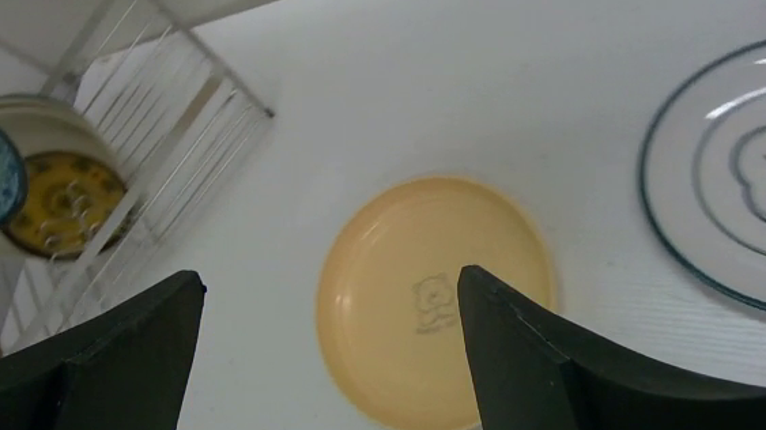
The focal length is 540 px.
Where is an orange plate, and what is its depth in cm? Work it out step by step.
Location: (387, 301)
Opposite edges: (358, 406), (496, 192)
Size in pixels = sqrt((496 - 358)^2 + (406 - 192)^2) = 255 px
Real size: about 19.5 cm
Distance = focal length * real size / size in pixels = 540 * 19.5 / 255 = 41.3 cm
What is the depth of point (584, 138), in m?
0.403
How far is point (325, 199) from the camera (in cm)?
52.4
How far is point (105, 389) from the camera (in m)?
0.091
